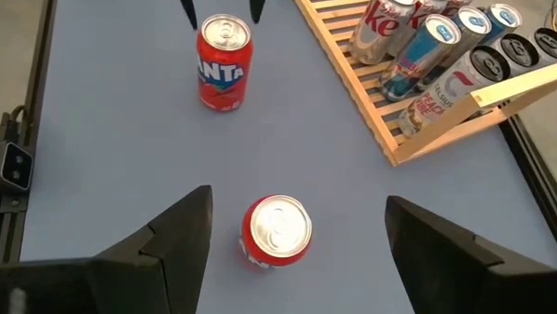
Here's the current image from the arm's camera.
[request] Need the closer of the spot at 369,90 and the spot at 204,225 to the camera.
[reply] The spot at 204,225
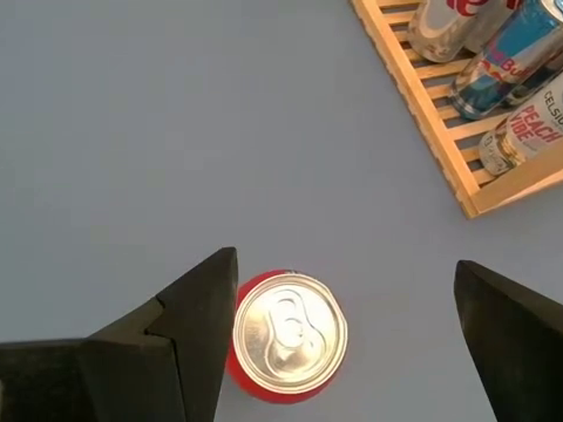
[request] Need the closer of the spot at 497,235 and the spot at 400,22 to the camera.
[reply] The spot at 497,235
